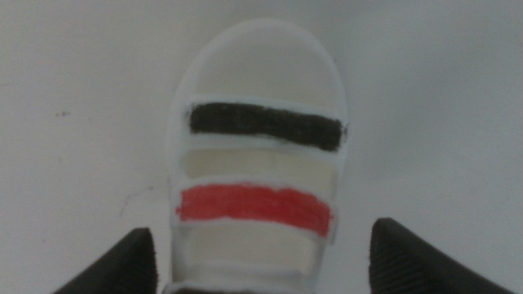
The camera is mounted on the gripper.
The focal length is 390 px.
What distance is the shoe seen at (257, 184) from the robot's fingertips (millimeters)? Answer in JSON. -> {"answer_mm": 37}
